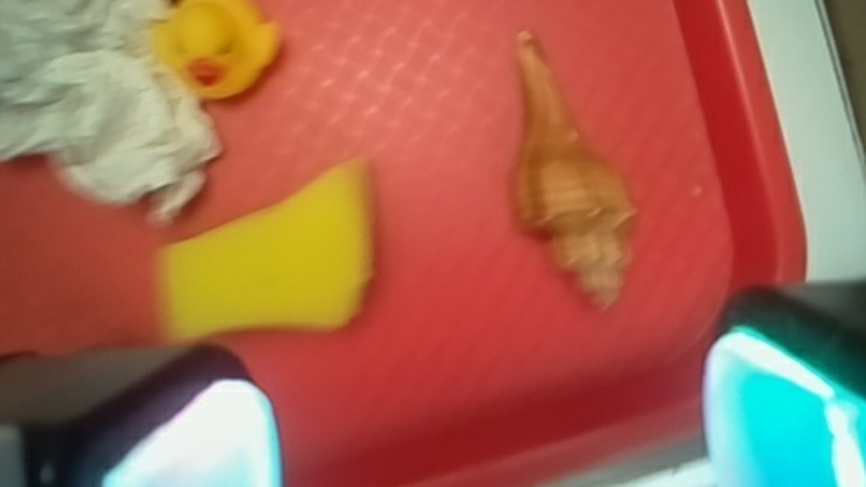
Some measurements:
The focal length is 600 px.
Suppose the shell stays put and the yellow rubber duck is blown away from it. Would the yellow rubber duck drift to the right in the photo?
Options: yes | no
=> no
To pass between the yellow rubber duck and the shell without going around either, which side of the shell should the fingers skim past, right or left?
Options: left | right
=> left
